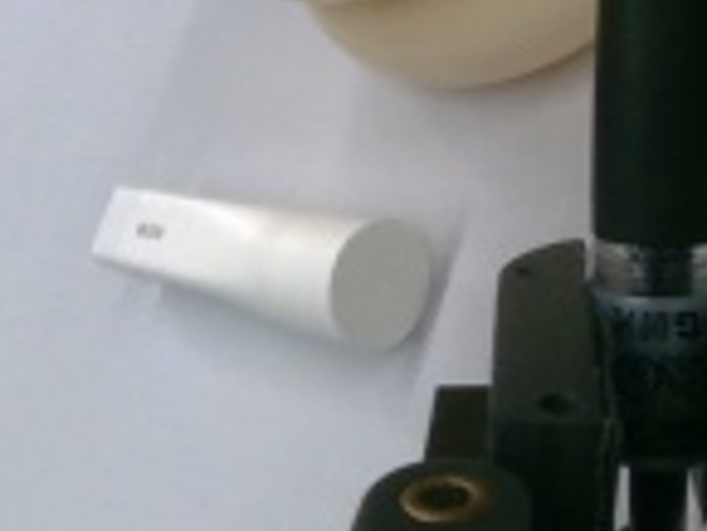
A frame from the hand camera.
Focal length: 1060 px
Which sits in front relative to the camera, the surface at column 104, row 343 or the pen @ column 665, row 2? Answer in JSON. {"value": "pen @ column 665, row 2"}
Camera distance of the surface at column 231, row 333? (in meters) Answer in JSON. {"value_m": 0.246}
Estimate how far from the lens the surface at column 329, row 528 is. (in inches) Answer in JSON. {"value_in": 8.1}
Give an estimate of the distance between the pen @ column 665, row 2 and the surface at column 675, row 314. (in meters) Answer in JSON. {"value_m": 0.025}
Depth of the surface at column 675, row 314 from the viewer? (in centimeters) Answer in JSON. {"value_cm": 8.4}
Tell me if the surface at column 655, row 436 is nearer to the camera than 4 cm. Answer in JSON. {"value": false}
